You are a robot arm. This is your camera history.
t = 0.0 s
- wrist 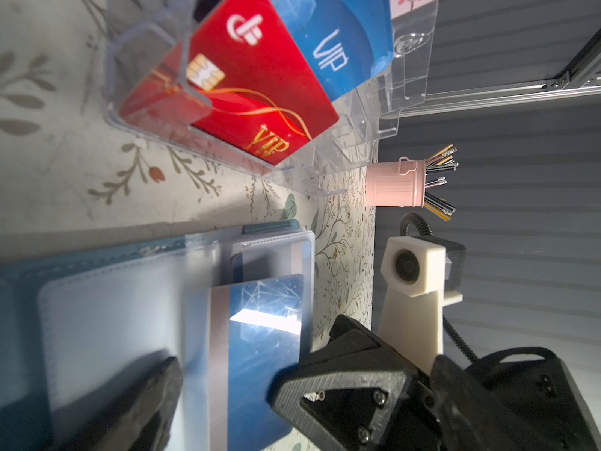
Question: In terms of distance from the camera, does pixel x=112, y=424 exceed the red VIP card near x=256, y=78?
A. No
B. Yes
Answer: A

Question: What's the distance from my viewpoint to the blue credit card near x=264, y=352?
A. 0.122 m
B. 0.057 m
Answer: A

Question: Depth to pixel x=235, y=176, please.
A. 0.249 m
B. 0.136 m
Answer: B

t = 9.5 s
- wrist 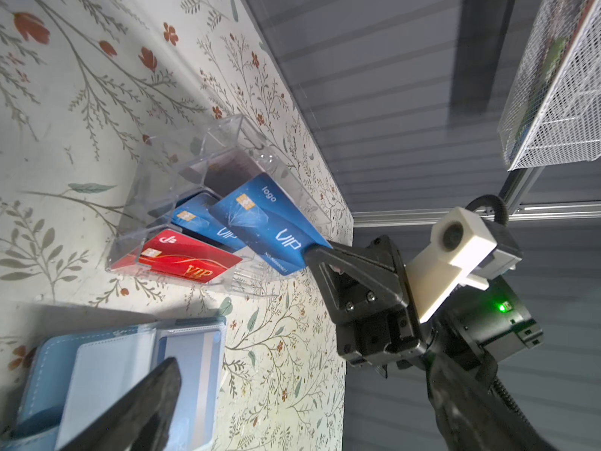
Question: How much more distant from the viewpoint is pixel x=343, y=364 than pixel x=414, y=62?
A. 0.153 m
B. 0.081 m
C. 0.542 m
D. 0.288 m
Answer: D

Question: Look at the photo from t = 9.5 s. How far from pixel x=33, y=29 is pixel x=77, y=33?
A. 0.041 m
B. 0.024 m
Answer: B

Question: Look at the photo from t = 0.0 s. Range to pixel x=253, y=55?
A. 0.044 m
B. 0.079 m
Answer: B

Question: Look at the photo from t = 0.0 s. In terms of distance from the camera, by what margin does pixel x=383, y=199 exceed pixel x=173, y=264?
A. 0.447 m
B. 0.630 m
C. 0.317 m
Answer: A

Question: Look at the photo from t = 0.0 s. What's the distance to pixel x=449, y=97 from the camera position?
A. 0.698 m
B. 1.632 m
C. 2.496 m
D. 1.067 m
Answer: A

